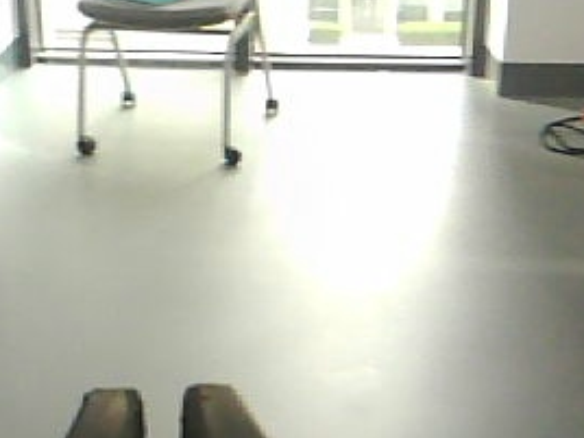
[request] How far into the scene is the surface at x=543, y=247, counting from the camera, in metres? No need to be exact.
[reply] Approximately 2.5m.
[request] What's the distance to the surface at x=449, y=29 from the camera position, in metres? No need to be exact.
[reply] Approximately 3.9m.
[request] Distance of the surface at x=465, y=343 from the lens, in metres? No need to be exact.
[reply] Approximately 2.1m.
